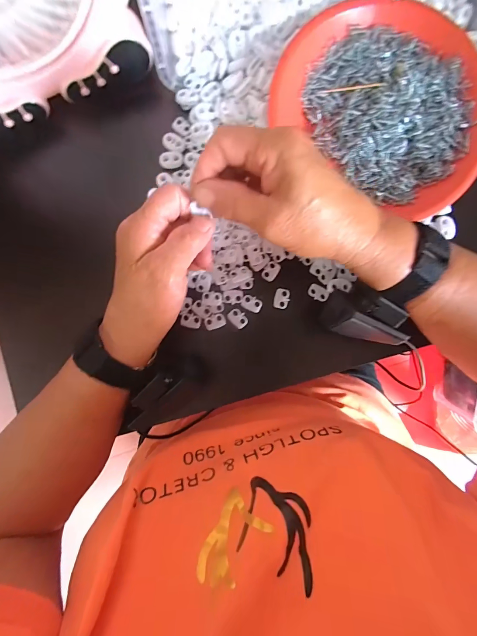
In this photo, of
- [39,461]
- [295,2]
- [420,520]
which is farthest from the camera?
[295,2]

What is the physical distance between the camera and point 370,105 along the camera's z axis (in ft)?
0.966

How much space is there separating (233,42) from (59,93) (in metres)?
0.168

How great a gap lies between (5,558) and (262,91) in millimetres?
434

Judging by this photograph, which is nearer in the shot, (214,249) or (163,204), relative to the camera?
(163,204)

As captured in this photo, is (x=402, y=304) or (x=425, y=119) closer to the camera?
(x=402, y=304)

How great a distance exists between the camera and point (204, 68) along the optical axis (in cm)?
30.2

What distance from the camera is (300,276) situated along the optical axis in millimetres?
308

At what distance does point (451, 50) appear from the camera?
0.945 feet

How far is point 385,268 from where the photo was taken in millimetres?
220

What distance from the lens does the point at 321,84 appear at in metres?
0.297

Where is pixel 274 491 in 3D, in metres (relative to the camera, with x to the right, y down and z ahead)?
(0.023, 0.112, 0.209)

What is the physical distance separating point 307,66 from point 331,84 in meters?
0.027

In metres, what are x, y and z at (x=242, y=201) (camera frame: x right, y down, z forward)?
(0.003, -0.076, 0.211)

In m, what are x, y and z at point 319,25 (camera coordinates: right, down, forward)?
(0.069, -0.250, 0.276)

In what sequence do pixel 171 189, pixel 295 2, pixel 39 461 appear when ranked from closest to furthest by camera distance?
pixel 171 189 < pixel 39 461 < pixel 295 2

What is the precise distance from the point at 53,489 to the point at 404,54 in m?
0.487

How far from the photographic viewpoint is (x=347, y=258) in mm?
220

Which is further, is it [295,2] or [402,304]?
[295,2]

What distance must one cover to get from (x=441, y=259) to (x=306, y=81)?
0.206m

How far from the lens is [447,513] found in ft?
0.599

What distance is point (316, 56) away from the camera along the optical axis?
28.9 cm

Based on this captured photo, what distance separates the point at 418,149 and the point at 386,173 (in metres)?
0.036
